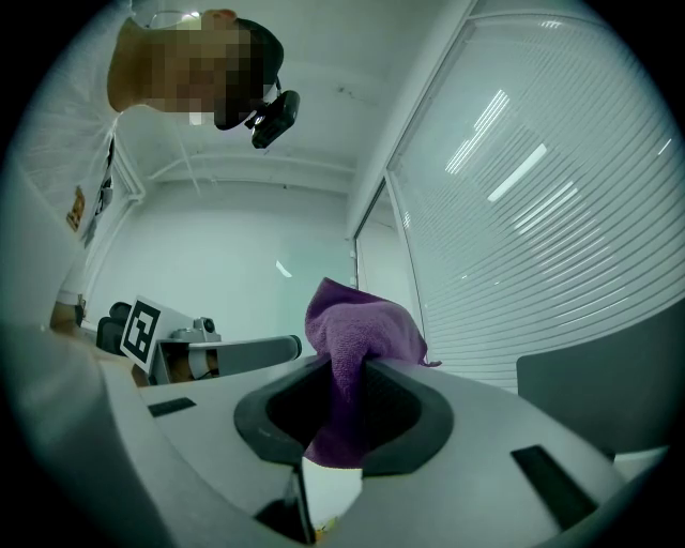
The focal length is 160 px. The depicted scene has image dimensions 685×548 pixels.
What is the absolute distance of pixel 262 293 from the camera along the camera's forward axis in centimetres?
171.2

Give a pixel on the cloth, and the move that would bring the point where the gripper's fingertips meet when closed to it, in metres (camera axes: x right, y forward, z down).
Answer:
[359,320], offset (0.017, 0.006, -0.020)

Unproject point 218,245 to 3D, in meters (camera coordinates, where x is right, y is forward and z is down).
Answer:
(-1.665, 1.794, -0.375)

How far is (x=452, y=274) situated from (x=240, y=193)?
292.1 cm

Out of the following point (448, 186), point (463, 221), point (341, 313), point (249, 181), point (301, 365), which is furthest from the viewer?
point (249, 181)

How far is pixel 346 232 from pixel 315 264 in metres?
0.784

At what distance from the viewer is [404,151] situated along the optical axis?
96.1 cm

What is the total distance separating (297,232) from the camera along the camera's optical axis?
211.6 cm

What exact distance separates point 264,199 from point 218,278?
1.364 m

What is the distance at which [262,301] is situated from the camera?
1.683 m

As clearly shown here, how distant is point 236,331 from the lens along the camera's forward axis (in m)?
1.508

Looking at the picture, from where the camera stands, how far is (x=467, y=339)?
1.468 ft

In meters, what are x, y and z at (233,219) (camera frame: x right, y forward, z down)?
(-1.585, 1.968, -0.770)

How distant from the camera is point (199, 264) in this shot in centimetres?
164.6

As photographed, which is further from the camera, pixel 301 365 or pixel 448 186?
pixel 448 186

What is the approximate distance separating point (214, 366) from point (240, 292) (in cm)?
191.2

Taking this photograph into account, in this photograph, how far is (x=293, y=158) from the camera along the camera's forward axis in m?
1.976

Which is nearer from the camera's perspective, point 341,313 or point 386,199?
point 341,313
